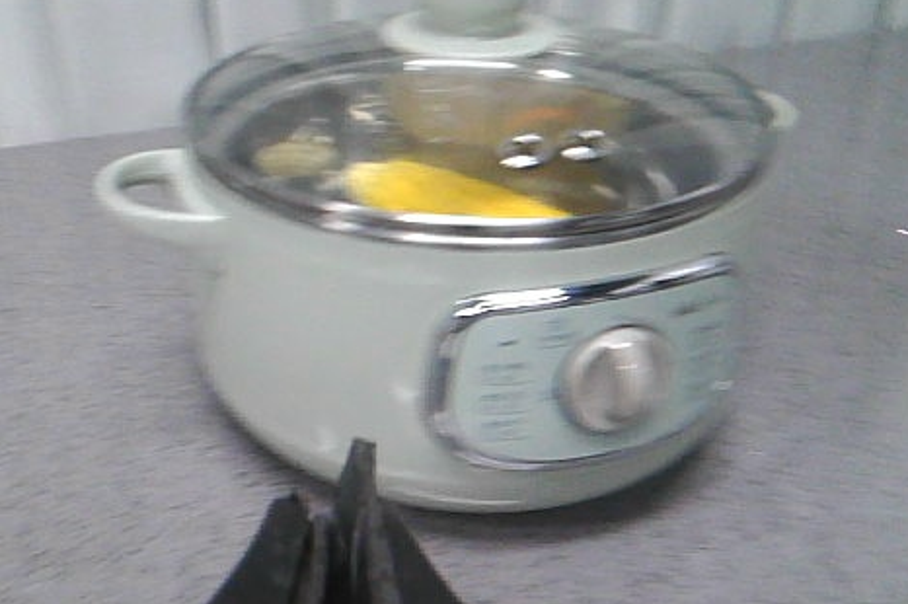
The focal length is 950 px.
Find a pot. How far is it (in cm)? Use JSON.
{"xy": [538, 320], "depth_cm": 30.9}
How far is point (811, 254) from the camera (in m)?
0.562
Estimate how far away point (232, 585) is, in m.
0.098
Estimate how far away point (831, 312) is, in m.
0.507
